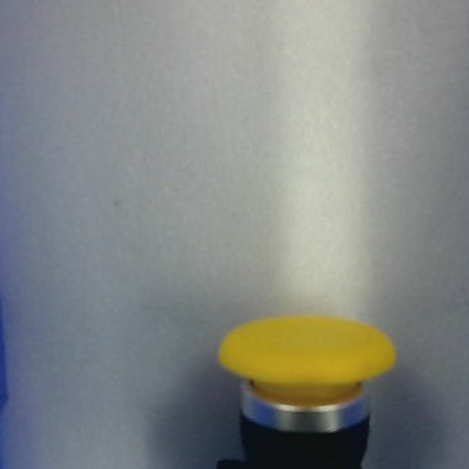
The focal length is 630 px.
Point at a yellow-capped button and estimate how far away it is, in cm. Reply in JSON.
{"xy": [300, 361], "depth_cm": 13.7}
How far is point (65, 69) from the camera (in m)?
0.152
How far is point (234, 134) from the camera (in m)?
0.154
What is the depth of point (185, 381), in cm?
16.6
